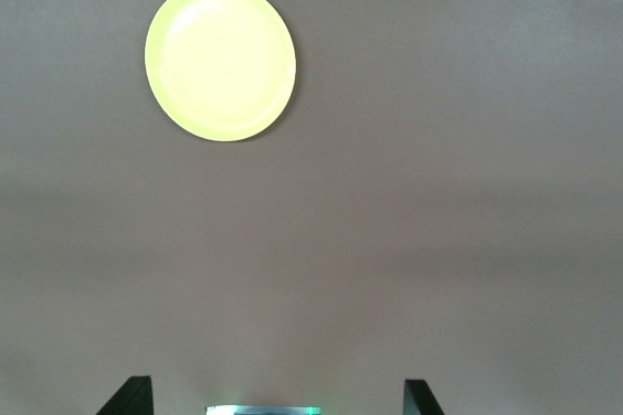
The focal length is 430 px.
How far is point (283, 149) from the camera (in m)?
0.578
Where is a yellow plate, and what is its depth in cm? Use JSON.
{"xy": [221, 55], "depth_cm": 53.3}
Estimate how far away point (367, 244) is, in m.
0.626
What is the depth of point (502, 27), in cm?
52.6
